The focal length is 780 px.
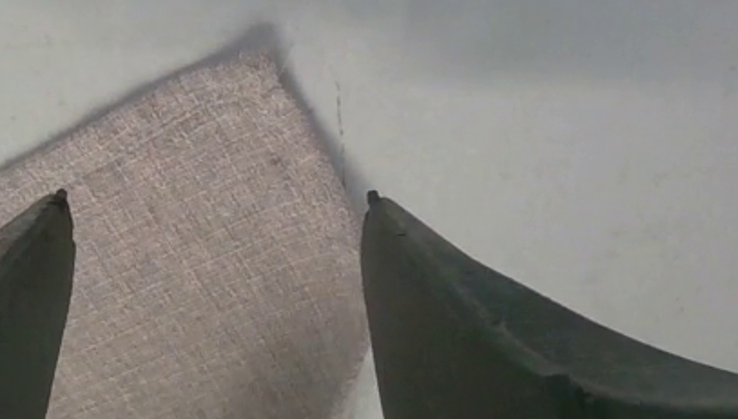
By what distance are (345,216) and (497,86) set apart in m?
0.04

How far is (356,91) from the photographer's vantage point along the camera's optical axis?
0.18 m

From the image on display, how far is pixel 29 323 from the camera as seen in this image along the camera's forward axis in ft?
0.36

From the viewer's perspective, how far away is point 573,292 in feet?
0.66

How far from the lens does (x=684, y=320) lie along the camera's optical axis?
0.667 ft

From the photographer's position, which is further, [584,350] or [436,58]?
[436,58]

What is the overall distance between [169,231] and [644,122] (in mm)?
111

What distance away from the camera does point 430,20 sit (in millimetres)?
171

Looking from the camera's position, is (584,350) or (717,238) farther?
(717,238)

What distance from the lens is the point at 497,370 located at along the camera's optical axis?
84 mm

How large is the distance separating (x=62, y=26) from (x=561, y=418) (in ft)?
0.47

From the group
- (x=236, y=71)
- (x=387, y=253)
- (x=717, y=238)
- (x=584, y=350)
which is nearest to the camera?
(x=584, y=350)

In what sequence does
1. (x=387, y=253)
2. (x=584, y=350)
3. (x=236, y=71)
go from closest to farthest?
(x=584, y=350), (x=387, y=253), (x=236, y=71)

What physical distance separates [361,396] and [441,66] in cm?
8.9

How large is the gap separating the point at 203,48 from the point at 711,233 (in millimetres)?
122

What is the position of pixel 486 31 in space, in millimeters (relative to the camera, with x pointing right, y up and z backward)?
(25, 38, -173)

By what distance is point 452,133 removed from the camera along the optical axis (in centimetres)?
18.2

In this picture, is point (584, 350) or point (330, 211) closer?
point (584, 350)

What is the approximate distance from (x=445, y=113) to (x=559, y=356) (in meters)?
0.10

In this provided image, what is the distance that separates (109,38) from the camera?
0.17 meters

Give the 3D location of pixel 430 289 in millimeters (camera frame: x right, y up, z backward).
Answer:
(7, -10, -105)

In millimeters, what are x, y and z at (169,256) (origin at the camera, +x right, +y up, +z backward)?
(-50, -12, -193)

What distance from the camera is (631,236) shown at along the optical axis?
19.4cm
